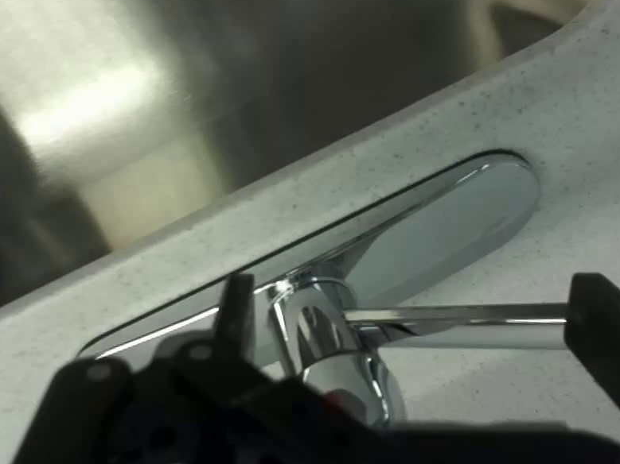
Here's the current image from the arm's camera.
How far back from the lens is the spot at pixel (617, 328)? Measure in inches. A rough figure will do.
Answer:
5 inches
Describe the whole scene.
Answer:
A chrome faucet is mounted on a pale countertop beside a stainless steel sink, seen from above at an angle. Dark gripper parts reach in from the bottom and right edges of the view.
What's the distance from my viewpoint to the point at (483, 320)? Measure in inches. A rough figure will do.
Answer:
9 inches
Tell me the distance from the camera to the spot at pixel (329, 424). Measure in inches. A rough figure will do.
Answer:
4 inches
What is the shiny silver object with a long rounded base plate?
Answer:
It is a chrome faucet.
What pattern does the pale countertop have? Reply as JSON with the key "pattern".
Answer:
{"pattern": "speckled"}
